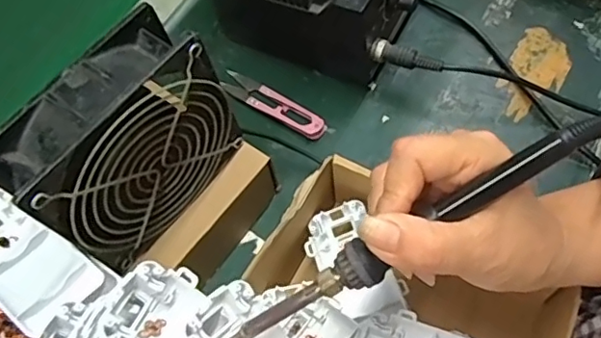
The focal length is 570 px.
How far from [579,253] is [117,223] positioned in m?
0.254

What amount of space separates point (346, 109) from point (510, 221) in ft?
0.782

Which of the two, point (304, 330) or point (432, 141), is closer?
point (432, 141)

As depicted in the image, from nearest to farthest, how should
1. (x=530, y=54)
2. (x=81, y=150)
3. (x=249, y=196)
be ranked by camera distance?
1. (x=81, y=150)
2. (x=249, y=196)
3. (x=530, y=54)

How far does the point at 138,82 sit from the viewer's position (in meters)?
0.292

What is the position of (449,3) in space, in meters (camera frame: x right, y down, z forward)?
(0.138, -0.153, 0.510)

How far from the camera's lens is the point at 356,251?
0.842 feet

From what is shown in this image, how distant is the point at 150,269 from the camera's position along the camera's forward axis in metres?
0.269

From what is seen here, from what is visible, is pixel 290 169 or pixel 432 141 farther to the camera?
pixel 290 169

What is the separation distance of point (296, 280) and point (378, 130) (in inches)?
5.89

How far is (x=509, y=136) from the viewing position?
1.487 ft

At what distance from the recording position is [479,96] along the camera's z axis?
468mm

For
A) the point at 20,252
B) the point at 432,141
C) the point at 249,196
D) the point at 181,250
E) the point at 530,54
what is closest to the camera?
the point at 432,141

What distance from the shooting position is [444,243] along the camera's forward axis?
24.1 cm

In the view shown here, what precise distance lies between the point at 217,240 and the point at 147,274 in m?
0.157

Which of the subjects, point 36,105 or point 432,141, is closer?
point 432,141

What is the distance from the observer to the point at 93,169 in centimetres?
29.5

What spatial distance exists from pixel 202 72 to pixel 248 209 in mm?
134

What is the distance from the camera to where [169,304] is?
280 mm

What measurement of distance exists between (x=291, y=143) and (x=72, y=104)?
20.5 cm

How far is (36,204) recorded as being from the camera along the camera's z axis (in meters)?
0.276

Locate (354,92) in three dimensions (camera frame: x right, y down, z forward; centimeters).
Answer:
(4.7, -6.5, 48.4)

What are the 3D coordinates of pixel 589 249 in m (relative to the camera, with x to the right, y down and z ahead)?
(0.153, 0.043, 0.288)
